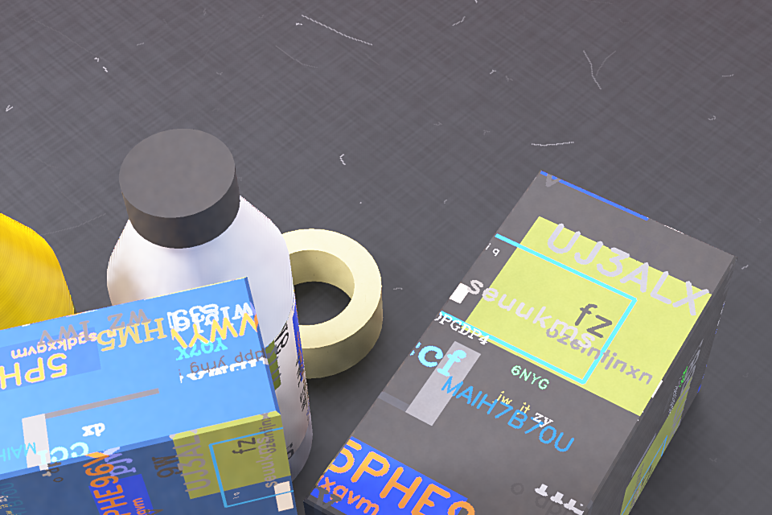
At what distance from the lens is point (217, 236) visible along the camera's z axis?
1.233ft

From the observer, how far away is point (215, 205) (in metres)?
0.366

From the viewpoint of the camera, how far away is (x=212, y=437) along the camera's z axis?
0.294 meters

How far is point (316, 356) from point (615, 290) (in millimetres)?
114

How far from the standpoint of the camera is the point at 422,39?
0.593 m

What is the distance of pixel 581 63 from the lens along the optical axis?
582mm

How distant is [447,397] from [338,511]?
0.150 ft

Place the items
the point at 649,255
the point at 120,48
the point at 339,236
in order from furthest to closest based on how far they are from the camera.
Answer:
the point at 120,48 > the point at 339,236 > the point at 649,255

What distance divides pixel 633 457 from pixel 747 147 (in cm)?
18.4

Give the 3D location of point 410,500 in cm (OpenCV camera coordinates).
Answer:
(0.7, 6.5, 38.3)

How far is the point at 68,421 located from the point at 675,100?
0.342m

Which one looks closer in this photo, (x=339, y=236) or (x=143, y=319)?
(x=143, y=319)

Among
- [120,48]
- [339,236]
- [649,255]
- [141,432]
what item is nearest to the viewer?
[141,432]

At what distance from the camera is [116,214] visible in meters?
0.542

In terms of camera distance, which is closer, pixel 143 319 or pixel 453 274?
pixel 143 319

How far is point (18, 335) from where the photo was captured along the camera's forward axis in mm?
307

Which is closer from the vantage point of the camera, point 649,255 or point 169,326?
point 169,326

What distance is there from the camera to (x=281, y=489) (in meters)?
0.319

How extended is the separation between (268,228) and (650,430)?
0.416ft

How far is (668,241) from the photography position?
432mm

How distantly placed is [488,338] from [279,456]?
0.391ft

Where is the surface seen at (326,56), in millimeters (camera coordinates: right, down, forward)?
(-24, -82, 588)

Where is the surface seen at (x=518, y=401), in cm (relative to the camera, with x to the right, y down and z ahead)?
(3.7, 4.0, 40.0)
